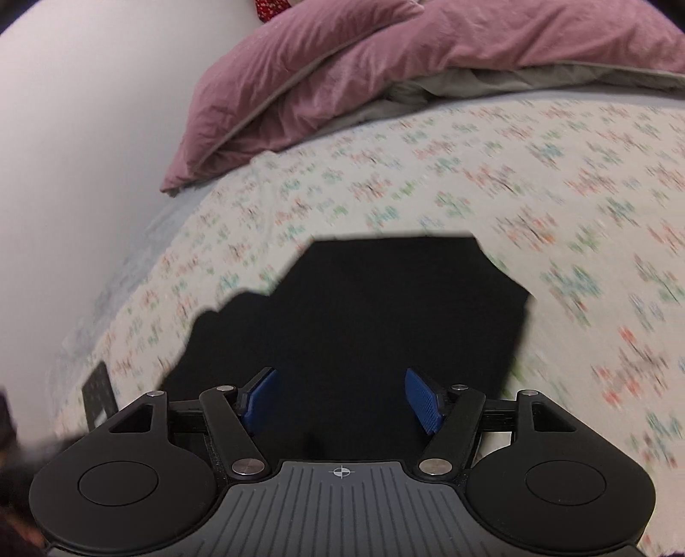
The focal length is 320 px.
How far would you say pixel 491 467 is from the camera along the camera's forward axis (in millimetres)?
53

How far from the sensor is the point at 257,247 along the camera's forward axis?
1.333ft

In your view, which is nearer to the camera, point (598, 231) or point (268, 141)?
point (598, 231)

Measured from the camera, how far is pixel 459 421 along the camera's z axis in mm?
73

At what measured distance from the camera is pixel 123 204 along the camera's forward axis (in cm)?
107.5

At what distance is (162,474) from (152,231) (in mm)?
809

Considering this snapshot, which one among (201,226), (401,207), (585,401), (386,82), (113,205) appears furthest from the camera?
(113,205)

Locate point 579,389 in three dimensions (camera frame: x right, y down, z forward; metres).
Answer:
(0.136, 0.054, 0.144)

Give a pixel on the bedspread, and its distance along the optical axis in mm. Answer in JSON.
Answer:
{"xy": [557, 193], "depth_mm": 240}

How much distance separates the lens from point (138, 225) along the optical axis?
1.142 meters

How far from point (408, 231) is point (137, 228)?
1.302 m

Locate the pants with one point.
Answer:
(364, 309)

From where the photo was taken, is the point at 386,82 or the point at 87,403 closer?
the point at 87,403

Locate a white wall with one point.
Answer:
(64, 172)

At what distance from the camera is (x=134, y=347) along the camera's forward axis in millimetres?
395

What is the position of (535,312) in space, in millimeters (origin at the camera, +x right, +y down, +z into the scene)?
(128, 10, 188)

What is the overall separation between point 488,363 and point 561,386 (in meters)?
0.049

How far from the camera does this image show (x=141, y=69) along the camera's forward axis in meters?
1.023

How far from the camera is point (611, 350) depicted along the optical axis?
0.145 meters

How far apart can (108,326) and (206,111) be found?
0.526 metres
